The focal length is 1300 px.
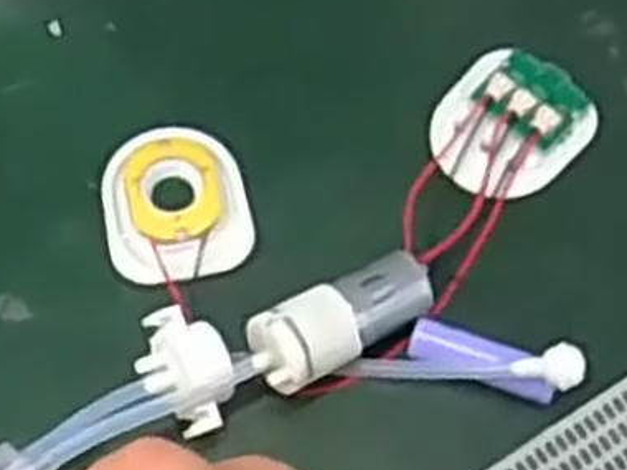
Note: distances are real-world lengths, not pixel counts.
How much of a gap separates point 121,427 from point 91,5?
174mm

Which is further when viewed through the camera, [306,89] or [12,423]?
[306,89]

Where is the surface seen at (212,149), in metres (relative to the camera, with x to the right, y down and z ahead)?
(-0.036, -0.030, 0.463)

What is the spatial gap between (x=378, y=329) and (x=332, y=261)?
1.48 inches

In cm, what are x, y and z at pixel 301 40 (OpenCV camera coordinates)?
(-0.5, -7.2, 49.3)

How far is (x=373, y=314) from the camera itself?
416 millimetres

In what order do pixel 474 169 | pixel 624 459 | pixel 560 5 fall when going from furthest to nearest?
pixel 560 5 → pixel 474 169 → pixel 624 459

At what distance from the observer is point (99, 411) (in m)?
0.400

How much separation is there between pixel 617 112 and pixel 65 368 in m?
0.220

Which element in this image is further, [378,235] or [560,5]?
[560,5]

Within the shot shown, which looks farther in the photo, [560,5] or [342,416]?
[560,5]

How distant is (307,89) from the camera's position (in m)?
0.484

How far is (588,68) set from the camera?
0.486 meters

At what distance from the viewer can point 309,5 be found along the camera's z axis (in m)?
0.498

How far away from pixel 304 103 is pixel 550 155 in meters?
0.091

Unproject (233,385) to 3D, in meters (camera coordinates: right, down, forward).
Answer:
(-0.025, 0.048, 0.409)

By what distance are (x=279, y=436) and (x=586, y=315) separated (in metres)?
0.113

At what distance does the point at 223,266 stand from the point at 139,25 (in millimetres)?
108

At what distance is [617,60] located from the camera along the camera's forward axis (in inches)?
19.72

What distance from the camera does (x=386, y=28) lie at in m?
0.495

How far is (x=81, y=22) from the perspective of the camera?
0.492 meters

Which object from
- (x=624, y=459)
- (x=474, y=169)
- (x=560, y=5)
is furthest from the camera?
(x=560, y=5)

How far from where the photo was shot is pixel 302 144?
1.549ft
